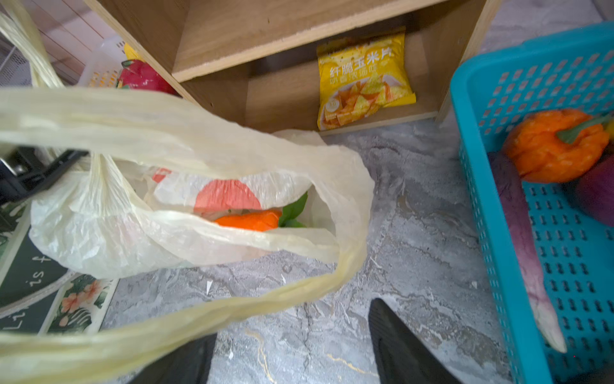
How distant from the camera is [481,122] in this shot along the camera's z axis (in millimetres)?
249

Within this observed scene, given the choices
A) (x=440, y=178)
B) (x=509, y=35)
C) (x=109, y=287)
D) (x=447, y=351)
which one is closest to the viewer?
(x=447, y=351)

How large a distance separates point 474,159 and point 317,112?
0.730ft

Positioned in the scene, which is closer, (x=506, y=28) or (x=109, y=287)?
(x=506, y=28)

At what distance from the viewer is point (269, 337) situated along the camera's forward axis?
0.932 ft

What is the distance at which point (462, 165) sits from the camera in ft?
0.871

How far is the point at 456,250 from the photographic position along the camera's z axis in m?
0.249

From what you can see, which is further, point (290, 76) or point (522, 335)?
point (290, 76)

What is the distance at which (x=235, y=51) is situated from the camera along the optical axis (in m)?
0.218

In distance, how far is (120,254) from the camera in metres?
0.197

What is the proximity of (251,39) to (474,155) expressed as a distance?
0.746 feet

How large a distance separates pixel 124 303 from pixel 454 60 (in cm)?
58.5

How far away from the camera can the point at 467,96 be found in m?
0.196

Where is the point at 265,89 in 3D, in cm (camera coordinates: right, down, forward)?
(-5.0, -17.4, 40.3)

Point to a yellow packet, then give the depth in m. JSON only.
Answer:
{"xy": [364, 79], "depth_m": 0.310}

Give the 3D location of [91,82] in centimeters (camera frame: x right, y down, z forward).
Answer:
(-46.2, -23.1, 49.6)

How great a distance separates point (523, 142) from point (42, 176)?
0.446 metres

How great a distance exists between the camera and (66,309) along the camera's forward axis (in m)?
0.339

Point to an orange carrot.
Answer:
[247, 220]
